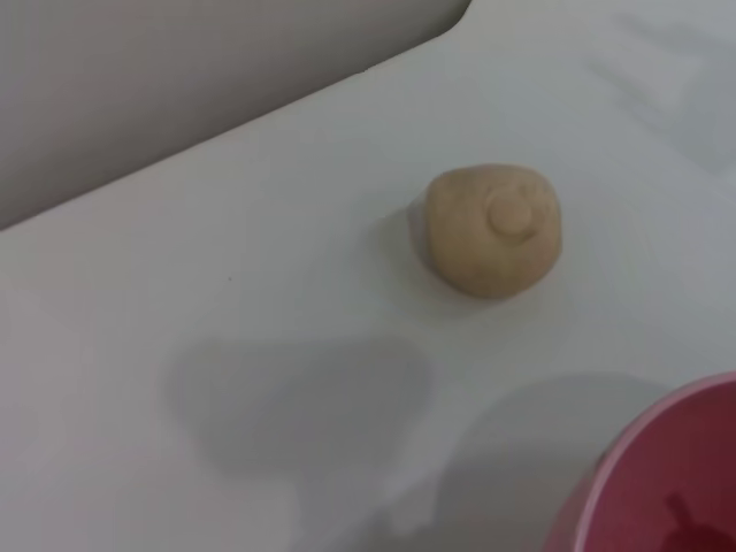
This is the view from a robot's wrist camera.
How far into the scene is the spot at (293, 60), counting from the camera?
The spot at (293, 60) has a depth from the camera of 37.3 centimetres.

Is the spot at (21, 398) further away from the camera than the spot at (623, 96)? Answer yes or no.
no

How far into the scene is the spot at (643, 58), counting from the camera?
The spot at (643, 58) has a depth from the camera of 38.5 centimetres.

how far away is the spot at (413, 499) from the camera in this shot
The spot at (413, 499) sits 25.4 centimetres from the camera.

Straight-line distance, the spot at (635, 363) to the spot at (413, 499)?
The straight-line distance between the spot at (635, 363) and the spot at (413, 499) is 10.7 centimetres.

Depth reading at the spot at (231, 23)?
The photo places the spot at (231, 23) at a depth of 32.9 centimetres.

